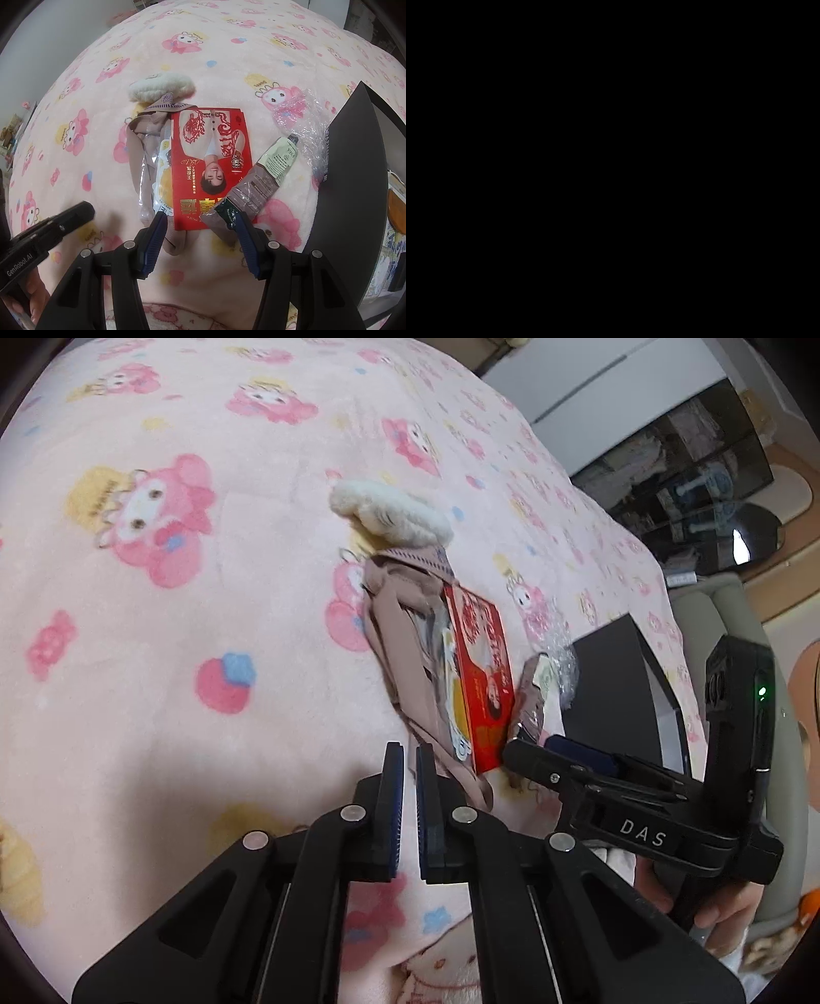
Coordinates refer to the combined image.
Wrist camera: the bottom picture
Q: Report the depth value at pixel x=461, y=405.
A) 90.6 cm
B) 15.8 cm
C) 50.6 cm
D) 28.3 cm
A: C
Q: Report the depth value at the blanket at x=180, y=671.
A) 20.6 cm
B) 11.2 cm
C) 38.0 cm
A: B
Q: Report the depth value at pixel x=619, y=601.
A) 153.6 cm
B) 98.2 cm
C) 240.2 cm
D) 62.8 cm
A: D
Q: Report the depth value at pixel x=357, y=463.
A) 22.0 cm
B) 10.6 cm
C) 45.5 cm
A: A
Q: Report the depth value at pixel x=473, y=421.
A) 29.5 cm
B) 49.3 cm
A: B
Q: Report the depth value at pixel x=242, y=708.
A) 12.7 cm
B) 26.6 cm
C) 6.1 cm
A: A
